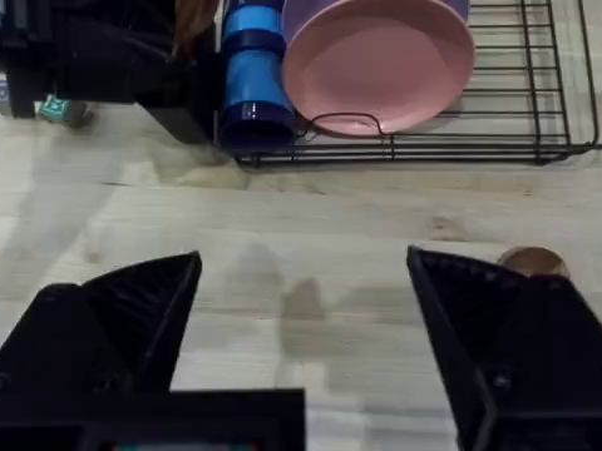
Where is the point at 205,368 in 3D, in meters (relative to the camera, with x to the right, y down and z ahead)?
(-0.098, 0.148, 0.473)

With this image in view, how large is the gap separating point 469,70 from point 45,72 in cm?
34.5

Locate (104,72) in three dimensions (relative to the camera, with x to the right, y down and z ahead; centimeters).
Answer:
(-12.8, -10.0, 29.6)

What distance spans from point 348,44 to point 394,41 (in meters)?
0.04

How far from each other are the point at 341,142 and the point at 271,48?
0.427 feet

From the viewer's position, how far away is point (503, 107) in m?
0.53

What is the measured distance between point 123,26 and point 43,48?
0.05 metres

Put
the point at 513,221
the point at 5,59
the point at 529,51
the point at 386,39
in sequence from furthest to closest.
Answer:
the point at 529,51 > the point at 513,221 > the point at 386,39 > the point at 5,59

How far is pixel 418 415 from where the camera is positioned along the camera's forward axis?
459 mm

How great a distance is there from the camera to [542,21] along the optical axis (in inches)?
21.70

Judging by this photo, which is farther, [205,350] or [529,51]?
[529,51]

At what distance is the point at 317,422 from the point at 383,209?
23.1 centimetres

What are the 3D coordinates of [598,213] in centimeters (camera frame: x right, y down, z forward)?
(32.2, -1.3, 49.8)

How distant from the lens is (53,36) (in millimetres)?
273

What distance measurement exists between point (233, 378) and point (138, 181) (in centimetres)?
24.2

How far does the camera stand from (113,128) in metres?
0.53

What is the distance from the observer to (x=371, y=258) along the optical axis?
493 mm

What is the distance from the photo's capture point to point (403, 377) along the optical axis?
1.532 ft

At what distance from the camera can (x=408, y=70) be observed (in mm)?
442

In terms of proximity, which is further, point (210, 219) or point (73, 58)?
point (210, 219)

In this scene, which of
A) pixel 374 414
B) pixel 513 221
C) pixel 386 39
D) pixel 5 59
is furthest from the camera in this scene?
pixel 513 221

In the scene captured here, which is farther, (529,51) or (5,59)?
(529,51)

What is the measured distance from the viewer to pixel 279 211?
50.6 centimetres
